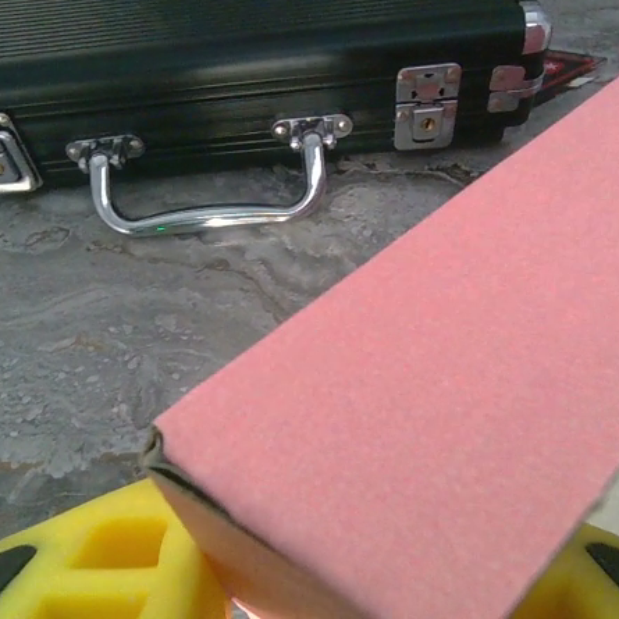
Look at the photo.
If I poke the hard case at column 64, row 68 on its right side, will it slide toward the centre of the photo?
A) yes
B) no
-> B)
Subtracting the camera distance of the handle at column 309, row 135 from that of the block at column 395, row 459, is the result positive or negative?
A) negative
B) positive
-> A)
Which is nearer to bumping into the top border of the picture: the block at column 395, row 459 or the handle?
A) the handle
B) the block
-> A)
